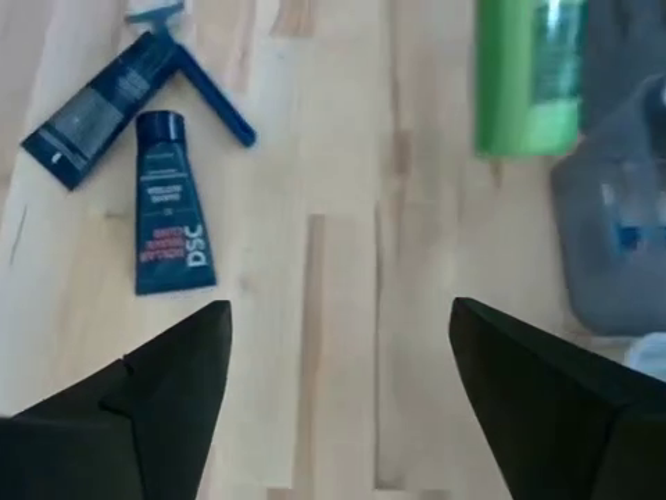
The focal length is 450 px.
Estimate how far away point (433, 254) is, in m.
0.285
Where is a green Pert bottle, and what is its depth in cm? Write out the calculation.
Location: (530, 29)
Edge pixels: (477, 78), (580, 78)
Size in the image = 580 - 477 = 103 px
Real size ~ 3.3 cm
Distance = focal length * real size / size in the image = 450 * 3.3 / 103 = 14.4 cm
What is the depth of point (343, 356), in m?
0.262
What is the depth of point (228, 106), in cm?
28.5
